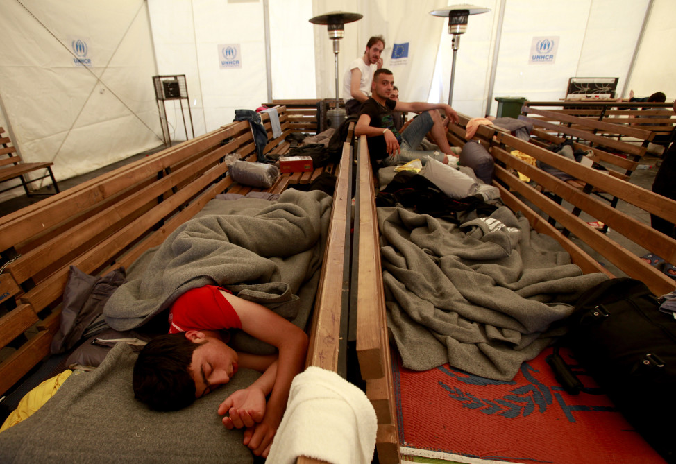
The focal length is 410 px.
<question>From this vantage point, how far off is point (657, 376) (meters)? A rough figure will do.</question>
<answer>roughly 1.06 meters</answer>
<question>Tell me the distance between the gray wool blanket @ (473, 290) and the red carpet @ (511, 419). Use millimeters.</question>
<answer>roughly 480 millimeters</answer>
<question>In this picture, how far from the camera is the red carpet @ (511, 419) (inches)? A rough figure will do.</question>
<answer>roughly 47 inches</answer>
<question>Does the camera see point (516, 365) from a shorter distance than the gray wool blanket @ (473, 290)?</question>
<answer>yes</answer>
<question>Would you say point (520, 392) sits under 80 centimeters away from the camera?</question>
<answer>no</answer>
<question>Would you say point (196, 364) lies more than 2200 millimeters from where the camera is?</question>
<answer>no</answer>
